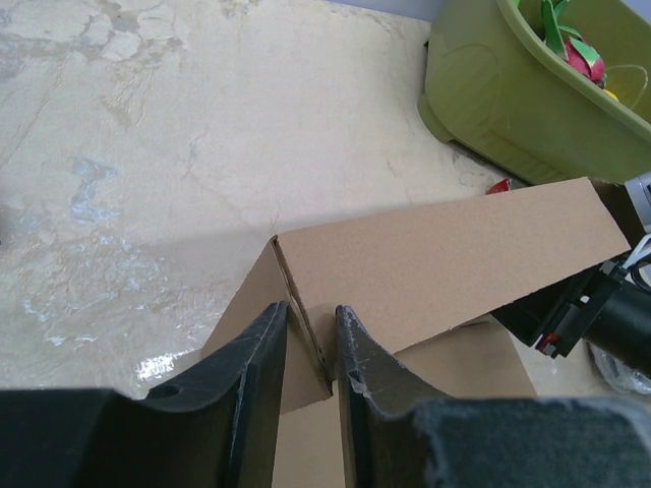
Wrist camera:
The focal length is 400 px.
For this image, determine the depth of the spot at 53,250. Use cm. Answer in JSON.

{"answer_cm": 27.9}

Which is more close to camera, the spot at 539,321 or the spot at 442,199? Answer in JSON.

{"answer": "spot at 539,321"}

distance camera the spot at 225,360
Use cm. Answer in JSON.

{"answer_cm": 9.0}

Work out how far the spot at 539,321 is from the spot at 442,199. Use cm. Answer in JSON.

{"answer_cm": 20.4}

Is the spot at 428,334 more than 40 centimetres from where the picture was taken? Answer in JSON.

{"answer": false}

please estimate depth for the spot at 345,330
Use cm. Answer in JSON.

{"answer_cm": 11.3}

